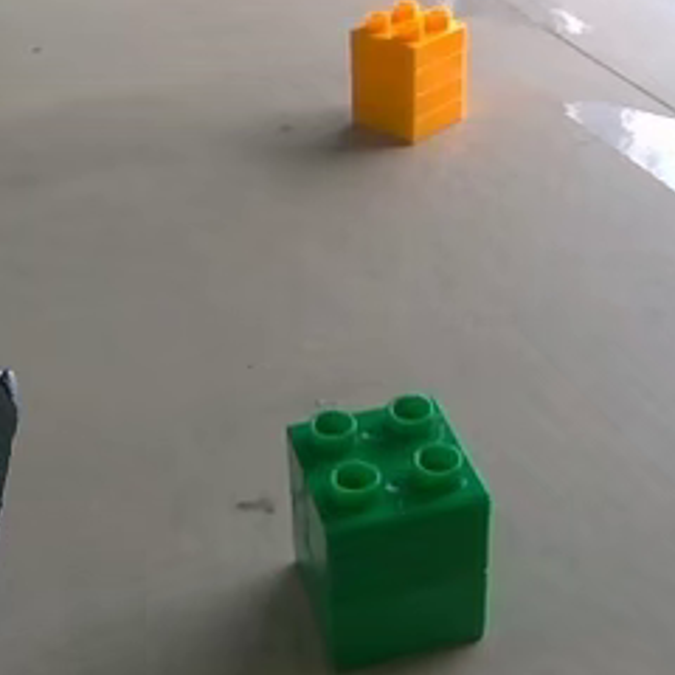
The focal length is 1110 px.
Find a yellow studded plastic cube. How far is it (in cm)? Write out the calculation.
Location: (412, 52)
Edge pixels: (410, 1), (410, 142)
Apparent size = 142 - 1 = 141 px
Actual size ≈ 5.4 cm
Distance = focal length * actual size / apparent size = 1110 * 5.4 / 141 = 42.5 cm
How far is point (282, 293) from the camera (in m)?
0.33
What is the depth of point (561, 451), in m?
0.26
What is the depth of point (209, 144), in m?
0.41
